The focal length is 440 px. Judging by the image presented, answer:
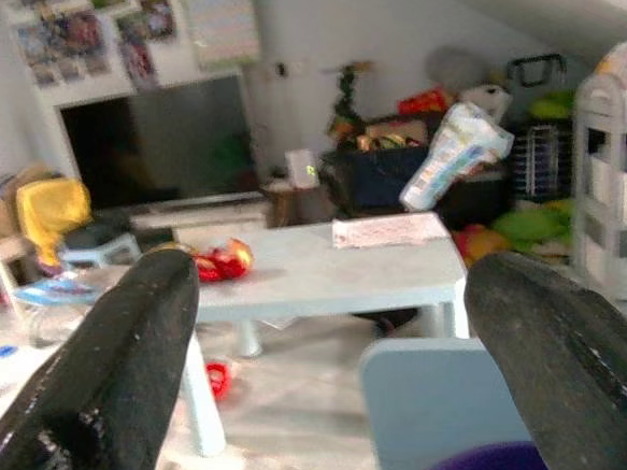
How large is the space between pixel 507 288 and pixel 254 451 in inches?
47.79

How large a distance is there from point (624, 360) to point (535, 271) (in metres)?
0.025

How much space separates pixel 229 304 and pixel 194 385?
26.0 cm

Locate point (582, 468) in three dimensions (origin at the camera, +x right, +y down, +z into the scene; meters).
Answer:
(0.042, 0.037, 0.069)

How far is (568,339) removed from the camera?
69mm

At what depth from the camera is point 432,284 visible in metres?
0.937

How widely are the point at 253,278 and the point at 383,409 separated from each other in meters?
0.659

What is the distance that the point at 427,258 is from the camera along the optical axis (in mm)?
1052

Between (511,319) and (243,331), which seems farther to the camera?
(243,331)

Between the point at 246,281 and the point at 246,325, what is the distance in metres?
0.470

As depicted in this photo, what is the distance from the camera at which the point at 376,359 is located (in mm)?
475

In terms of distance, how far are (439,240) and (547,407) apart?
3.632ft

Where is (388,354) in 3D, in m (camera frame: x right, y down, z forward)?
(0.081, 0.129, 0.471)

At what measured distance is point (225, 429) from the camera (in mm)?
1223

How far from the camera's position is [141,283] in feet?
0.260

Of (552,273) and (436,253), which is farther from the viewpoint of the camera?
(436,253)

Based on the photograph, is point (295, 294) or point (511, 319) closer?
point (511, 319)

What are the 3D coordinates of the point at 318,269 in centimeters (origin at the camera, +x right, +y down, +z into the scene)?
(1.3, 8.7, 109.0)

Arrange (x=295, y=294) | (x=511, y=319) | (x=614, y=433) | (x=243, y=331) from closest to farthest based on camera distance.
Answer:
1. (x=614, y=433)
2. (x=511, y=319)
3. (x=295, y=294)
4. (x=243, y=331)

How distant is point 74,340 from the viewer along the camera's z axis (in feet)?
0.213

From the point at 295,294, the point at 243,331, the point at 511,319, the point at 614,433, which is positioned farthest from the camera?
the point at 243,331

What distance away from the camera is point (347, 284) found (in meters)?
0.990

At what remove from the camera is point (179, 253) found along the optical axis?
97 mm
